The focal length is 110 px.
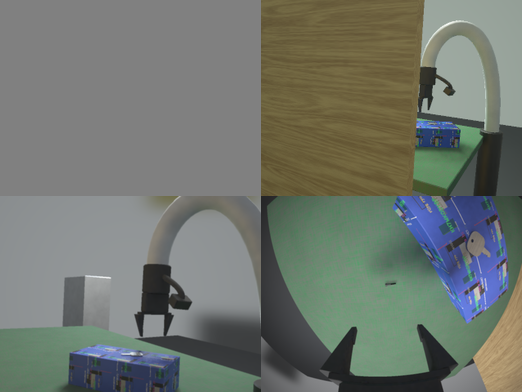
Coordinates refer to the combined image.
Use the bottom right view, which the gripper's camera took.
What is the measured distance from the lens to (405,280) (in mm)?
185

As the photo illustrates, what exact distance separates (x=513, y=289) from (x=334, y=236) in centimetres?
49.2

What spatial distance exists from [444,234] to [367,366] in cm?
44.2

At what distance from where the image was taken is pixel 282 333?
1.569m

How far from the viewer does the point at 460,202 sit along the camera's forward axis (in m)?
0.071

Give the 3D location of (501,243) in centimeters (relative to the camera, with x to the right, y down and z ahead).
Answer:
(14.7, -6.7, 9.0)

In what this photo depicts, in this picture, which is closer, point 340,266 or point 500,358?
point 340,266

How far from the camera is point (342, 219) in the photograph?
0.127 m

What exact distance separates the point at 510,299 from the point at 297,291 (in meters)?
0.852

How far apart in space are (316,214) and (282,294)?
175.9cm

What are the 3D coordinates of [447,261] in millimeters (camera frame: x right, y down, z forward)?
(57, -33, 105)

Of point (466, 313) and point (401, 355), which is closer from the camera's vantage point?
point (466, 313)

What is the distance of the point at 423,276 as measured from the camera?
18.4cm

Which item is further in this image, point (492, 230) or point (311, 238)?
point (311, 238)

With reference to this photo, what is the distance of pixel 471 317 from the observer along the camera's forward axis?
0.512ft

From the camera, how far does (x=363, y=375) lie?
0.416 m

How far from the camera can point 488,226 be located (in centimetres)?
8.1
